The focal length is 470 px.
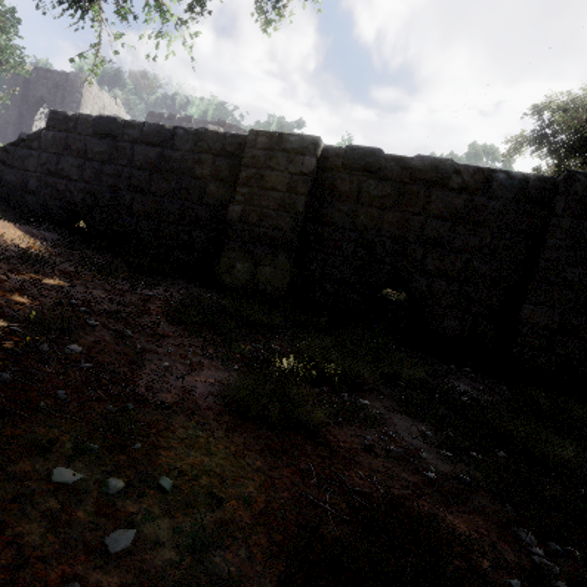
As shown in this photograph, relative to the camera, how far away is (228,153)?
356 inches

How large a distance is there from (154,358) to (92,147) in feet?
23.7

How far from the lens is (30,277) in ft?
16.9

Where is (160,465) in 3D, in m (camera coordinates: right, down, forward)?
(-0.73, 0.94, 2.46)

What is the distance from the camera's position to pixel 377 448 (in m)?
3.75

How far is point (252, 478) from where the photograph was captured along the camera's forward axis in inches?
106

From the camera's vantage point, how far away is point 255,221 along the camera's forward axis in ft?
28.1

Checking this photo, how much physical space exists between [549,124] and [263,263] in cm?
2049

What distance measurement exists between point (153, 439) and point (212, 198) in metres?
6.97

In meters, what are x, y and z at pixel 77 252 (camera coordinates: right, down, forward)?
(-3.78, -0.72, 7.83)

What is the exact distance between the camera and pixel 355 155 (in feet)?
28.2

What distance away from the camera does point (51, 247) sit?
7.36 meters

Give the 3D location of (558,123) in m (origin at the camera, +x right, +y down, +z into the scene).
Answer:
(10.68, -6.95, 21.76)

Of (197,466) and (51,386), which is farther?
(51,386)

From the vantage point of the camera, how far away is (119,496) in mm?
2094

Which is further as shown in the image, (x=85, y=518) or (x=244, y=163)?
(x=244, y=163)

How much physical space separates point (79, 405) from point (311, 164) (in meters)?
6.49

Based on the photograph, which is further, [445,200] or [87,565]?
[445,200]

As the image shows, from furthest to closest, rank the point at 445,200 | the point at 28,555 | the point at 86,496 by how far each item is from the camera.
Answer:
the point at 445,200, the point at 86,496, the point at 28,555

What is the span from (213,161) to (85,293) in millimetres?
4587

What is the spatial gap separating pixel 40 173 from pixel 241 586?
10283mm

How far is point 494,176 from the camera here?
823cm

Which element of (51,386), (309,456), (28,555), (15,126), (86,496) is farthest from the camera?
(15,126)
